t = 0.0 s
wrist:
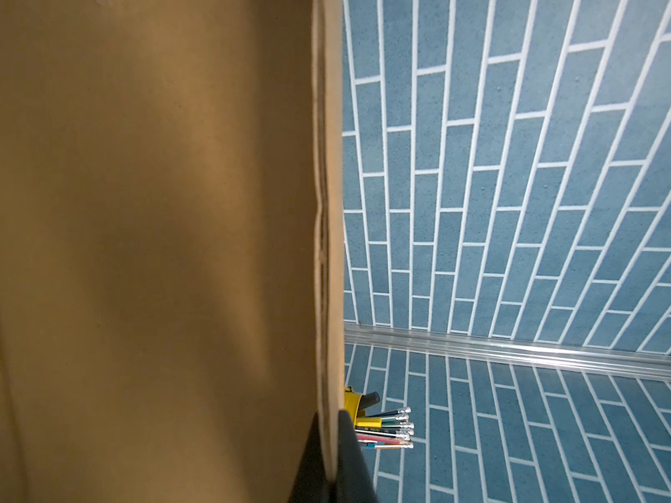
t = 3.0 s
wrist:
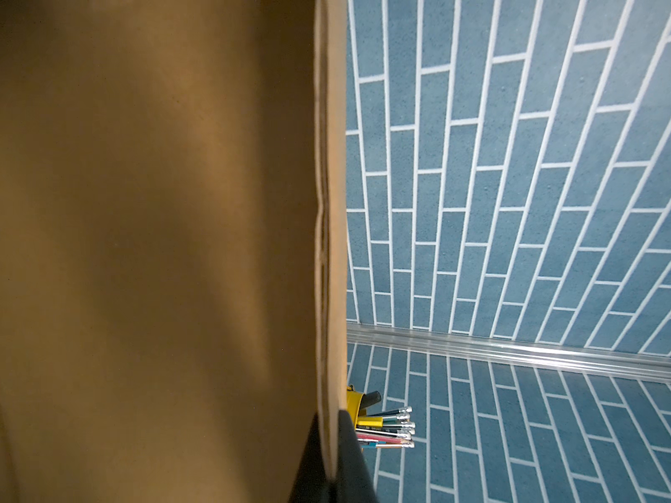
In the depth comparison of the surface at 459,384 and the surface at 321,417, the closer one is the surface at 321,417.
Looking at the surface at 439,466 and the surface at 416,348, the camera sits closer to the surface at 439,466.
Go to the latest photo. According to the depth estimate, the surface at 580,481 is 43 cm from the camera.
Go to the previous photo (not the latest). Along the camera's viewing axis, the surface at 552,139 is 39 cm out.
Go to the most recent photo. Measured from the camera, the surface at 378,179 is 48 cm away.
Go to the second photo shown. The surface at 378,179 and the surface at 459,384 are 42 cm apart.
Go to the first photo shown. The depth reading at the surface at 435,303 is 60 cm.
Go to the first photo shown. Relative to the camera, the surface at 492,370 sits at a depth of 59 cm.
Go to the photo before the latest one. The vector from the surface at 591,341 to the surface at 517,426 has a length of 22 cm.
